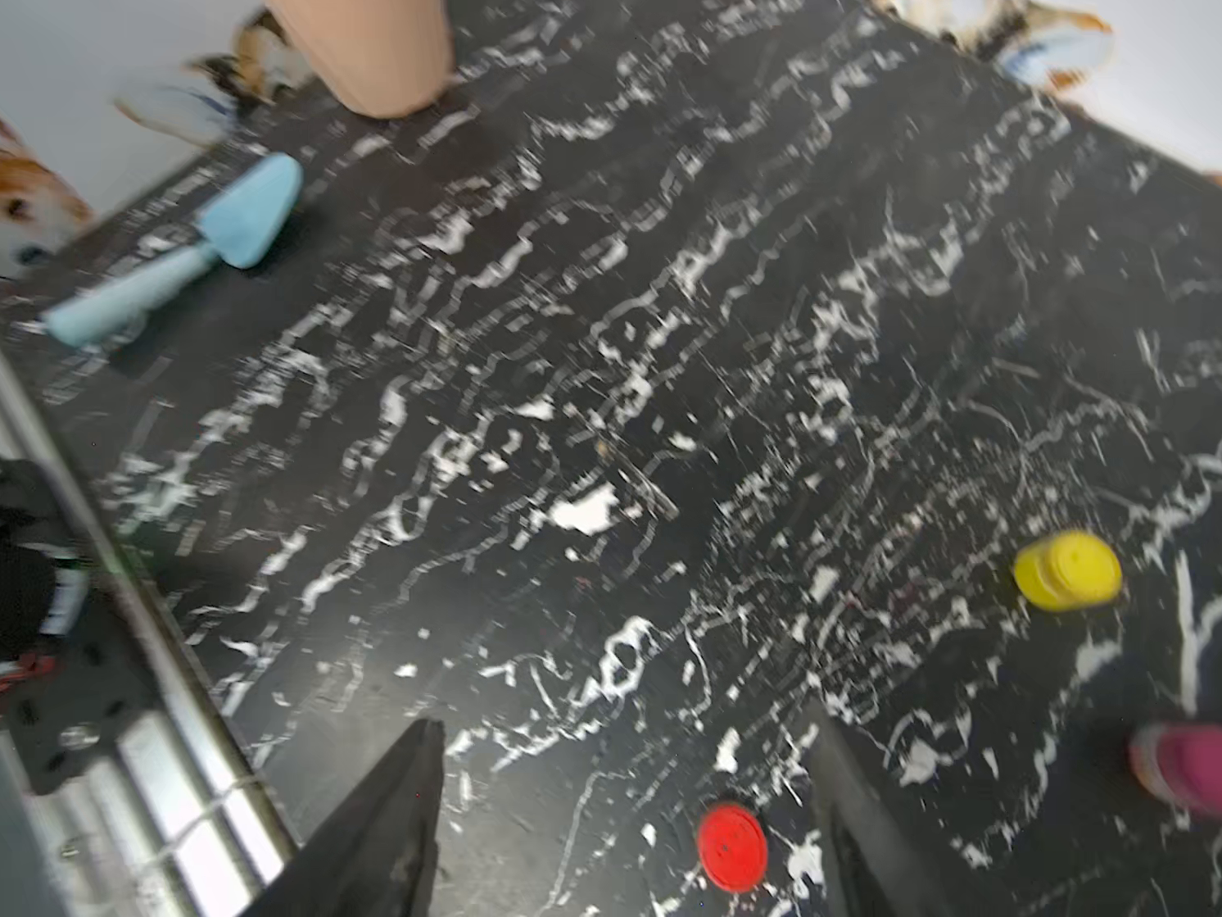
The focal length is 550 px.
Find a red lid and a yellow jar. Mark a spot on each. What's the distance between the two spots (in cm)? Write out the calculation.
Red lid: pixel (730, 840), depth ≈ 26.5 cm
Yellow jar: pixel (1069, 566), depth ≈ 27.7 cm
Offset in the image plane ≈ 21.1 cm
Depth offset = 27.7 - 26.5 = 1.2 cm
Distance = √(offset in the image plane² + depth offset²) = √(21.1² + 1.2²) = 21.1 cm
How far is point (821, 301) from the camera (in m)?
0.38
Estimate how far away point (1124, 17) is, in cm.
41.1
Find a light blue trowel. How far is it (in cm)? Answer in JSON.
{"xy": [244, 215], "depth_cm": 42.6}
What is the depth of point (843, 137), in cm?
43.2
